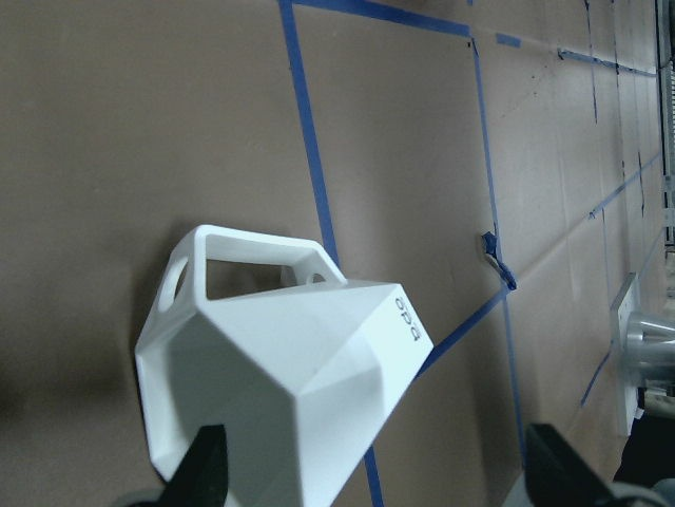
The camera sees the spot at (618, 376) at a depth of 92.5 centimetres.
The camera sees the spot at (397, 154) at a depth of 32.6 centimetres.
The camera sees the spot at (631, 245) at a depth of 107.3 centimetres.
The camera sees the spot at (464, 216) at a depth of 40.5 centimetres.
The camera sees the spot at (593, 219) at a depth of 78.4 centimetres.
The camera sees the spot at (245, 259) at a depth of 21.4 centimetres.
